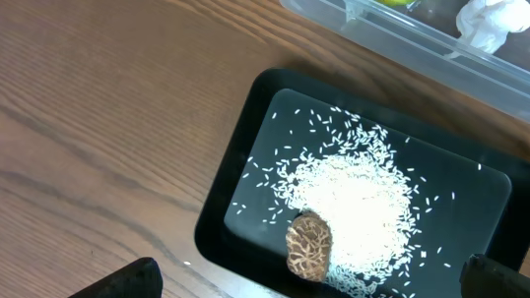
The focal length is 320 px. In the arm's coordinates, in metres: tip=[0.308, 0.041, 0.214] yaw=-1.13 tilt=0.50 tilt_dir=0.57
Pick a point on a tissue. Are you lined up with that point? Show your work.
Tissue: pixel (496, 15)
Where the gripper would land: (325, 204)
Offset right in the image ≈ 0.148 m
Offset up in the image ≈ 0.169 m
Image right, in the arm's axes = (cos(yaw), sin(yaw)) = (cos(-1.13), sin(-1.13)) = (0.427, -0.904)
Image up, in the arm's axes = (-sin(yaw), cos(yaw)) = (0.904, 0.427)
Move = offset right · image right + offset up · image up = 0.148 · (0.427, -0.904) + 0.169 · (0.904, 0.427) = (0.216, -0.062) m
Target = tip + move = (0.308, 0.041) + (0.216, -0.062) = (0.524, -0.021) m
Length of the move = √(0.216² + (-0.062)²) = 0.225 m
Lined up (within 0.02 m)? 0.225 ≥ 0.02, so no
